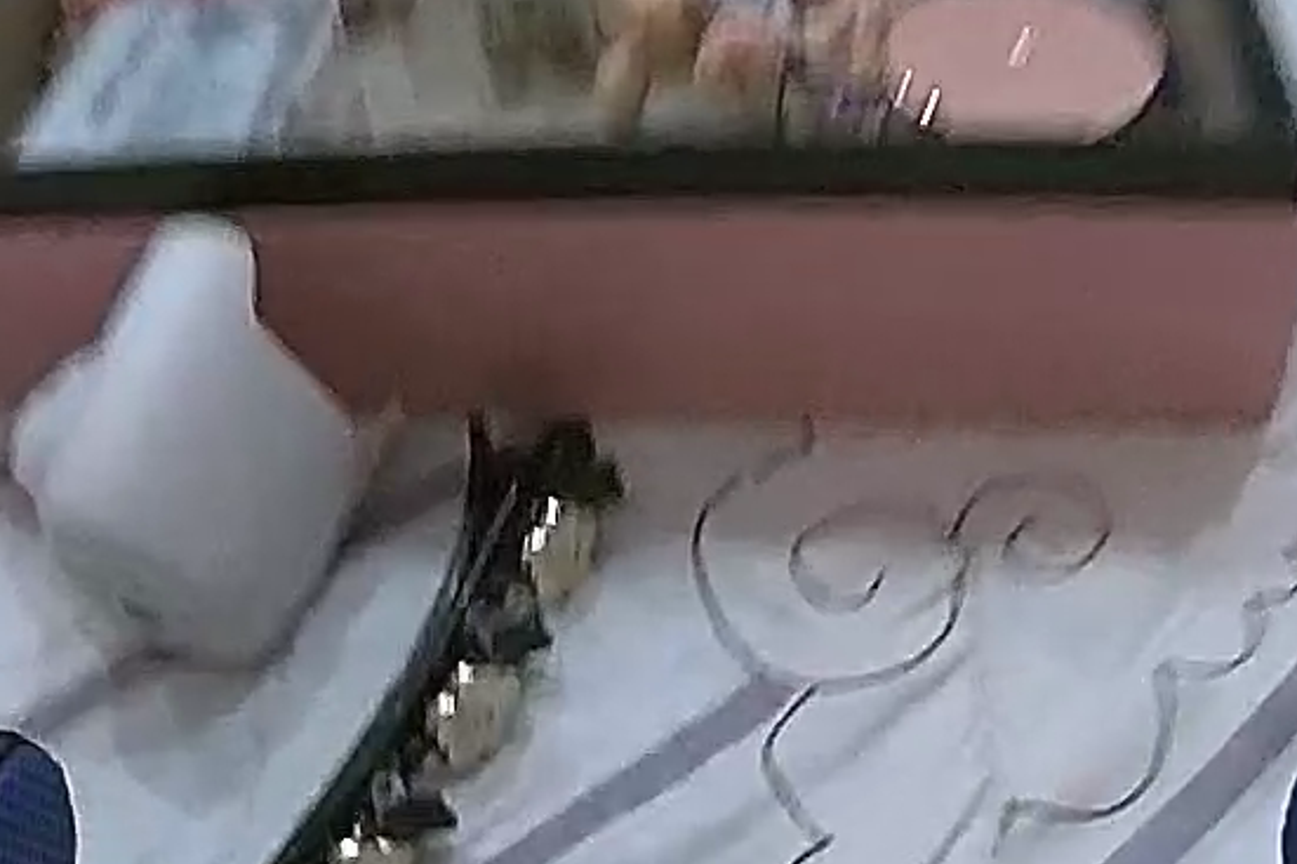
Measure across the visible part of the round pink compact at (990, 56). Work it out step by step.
True span ≈ 4.4 cm
Opposite edges: (888, 54), (1163, 62)
Span in the image = √((1163 - 888)² + (62 - 54)²) = 275 px
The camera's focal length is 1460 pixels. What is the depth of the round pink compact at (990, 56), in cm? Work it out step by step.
Distance = focal length · true span / span in the image = 1460 · 4.4 / 275 = 23.4 cm
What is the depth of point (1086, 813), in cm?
18.8
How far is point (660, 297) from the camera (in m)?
0.229
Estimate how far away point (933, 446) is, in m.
0.239
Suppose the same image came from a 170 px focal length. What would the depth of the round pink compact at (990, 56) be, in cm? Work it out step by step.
Distance = focal length · true span / span in the image = 170 · 4.4 / 275 = 2.7 cm
